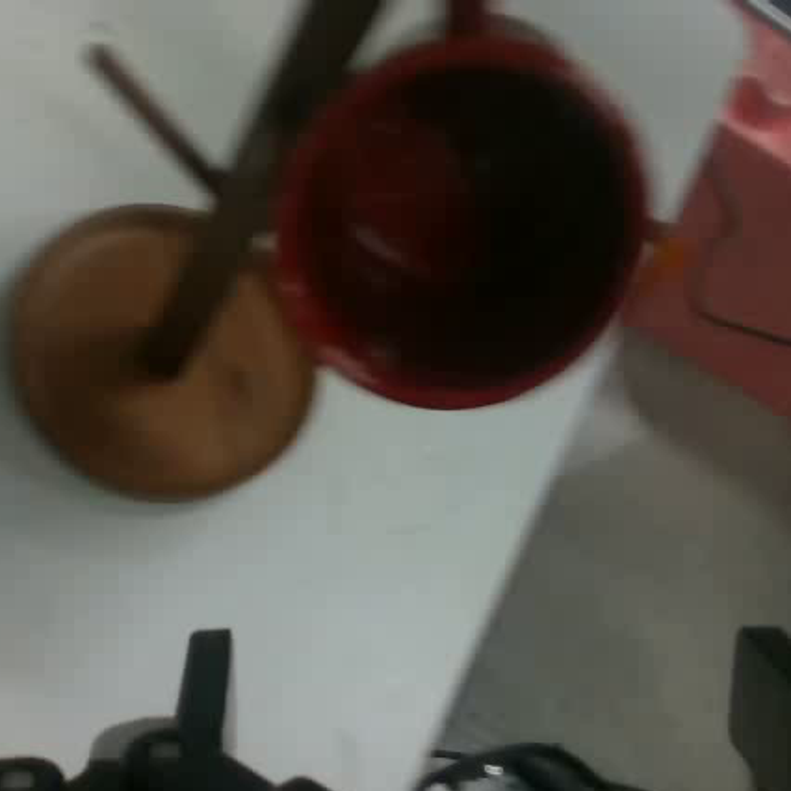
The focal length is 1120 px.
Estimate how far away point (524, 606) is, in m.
1.270
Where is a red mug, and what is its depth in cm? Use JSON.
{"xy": [465, 203], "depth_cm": 35.5}
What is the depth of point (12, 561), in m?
0.464
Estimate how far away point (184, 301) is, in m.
0.448
